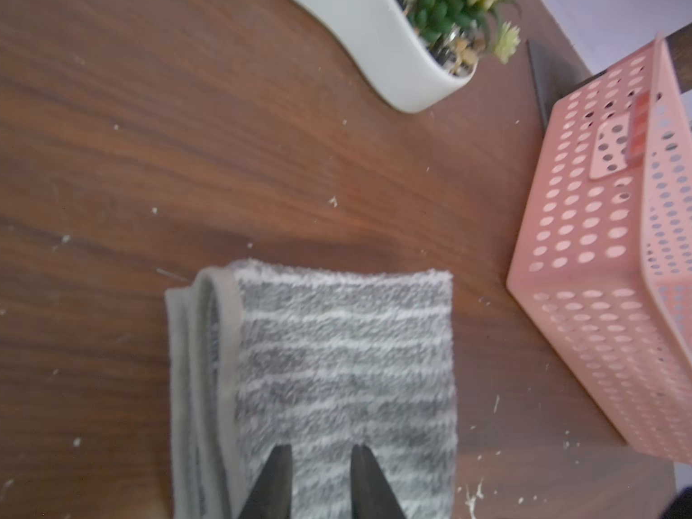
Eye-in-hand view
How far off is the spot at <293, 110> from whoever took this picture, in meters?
0.165m

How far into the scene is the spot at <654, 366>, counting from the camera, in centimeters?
23.8cm

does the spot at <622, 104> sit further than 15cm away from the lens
yes

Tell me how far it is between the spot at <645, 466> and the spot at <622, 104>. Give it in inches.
15.0in

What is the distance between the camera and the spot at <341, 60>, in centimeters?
19.0cm

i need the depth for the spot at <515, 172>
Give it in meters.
0.298m

